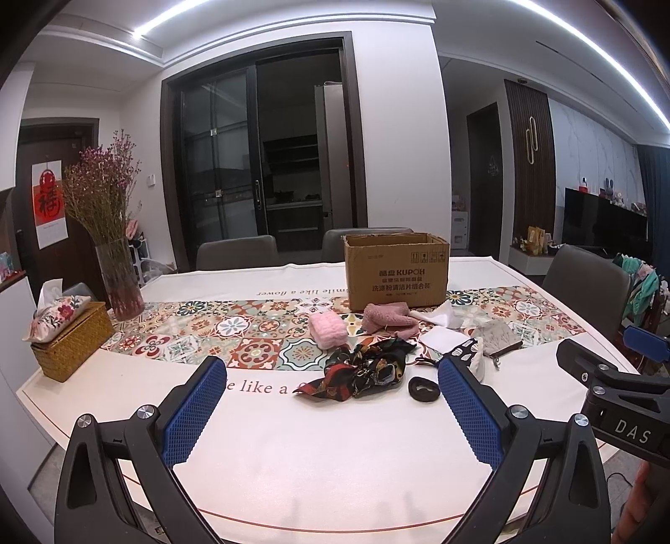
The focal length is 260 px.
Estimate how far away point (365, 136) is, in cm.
145.2
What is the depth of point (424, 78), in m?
1.237
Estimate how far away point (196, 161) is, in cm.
166.7
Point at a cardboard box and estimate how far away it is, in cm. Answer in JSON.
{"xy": [387, 267], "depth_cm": 54.1}
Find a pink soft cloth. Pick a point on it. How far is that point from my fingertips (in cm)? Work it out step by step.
Where the fingertips would meet: pixel (331, 351), depth ≈ 13.1 cm
Pink soft cloth: pixel (392, 318), depth ≈ 48.3 cm
Forward = object depth - fingertip depth = 48.3 - 13.1 = 35.2 cm
Right of the fingertips ≈ 11.5 cm
Down from the fingertips ≈ 3.0 cm
Distance = √(forward² + right² + down²) = √(35.2² + 11.5² + 3.0²) = 37.2 cm
